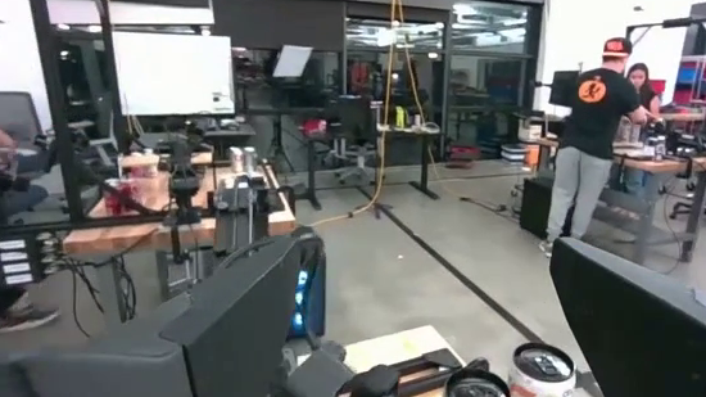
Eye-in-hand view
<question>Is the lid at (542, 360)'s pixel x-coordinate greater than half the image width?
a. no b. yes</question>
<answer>b.</answer>
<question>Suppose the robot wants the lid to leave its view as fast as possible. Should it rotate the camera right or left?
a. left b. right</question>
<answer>a.</answer>
